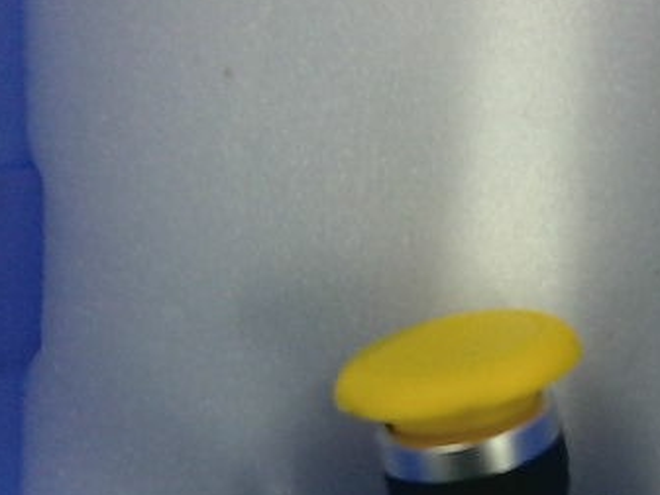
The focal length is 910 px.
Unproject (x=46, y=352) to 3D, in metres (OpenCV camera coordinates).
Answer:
(-0.051, 0.019, 0.172)

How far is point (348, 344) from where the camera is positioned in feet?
0.540

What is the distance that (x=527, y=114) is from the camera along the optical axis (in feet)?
0.516

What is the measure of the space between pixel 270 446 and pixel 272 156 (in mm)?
53

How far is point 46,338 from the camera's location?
0.171 m

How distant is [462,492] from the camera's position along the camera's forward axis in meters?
0.134

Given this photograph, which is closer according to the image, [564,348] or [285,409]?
[564,348]

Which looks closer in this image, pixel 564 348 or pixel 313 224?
pixel 564 348

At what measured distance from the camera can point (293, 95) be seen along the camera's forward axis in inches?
6.37

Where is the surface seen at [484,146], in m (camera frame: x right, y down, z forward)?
(0.027, -0.018, 0.159)

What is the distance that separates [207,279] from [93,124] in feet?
0.108

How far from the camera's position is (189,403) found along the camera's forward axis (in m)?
0.169

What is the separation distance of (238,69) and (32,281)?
0.169 feet

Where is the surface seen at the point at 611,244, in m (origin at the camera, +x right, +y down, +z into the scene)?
(0.050, -0.001, 0.157)

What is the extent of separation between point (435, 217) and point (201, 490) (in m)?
0.066

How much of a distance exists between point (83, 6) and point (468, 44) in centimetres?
6.6

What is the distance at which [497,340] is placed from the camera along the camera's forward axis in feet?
0.472

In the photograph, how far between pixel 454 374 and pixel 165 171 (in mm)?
64

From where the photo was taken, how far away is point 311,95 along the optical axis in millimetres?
161

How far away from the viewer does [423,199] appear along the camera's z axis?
16.1cm

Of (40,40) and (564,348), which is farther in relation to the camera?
(40,40)
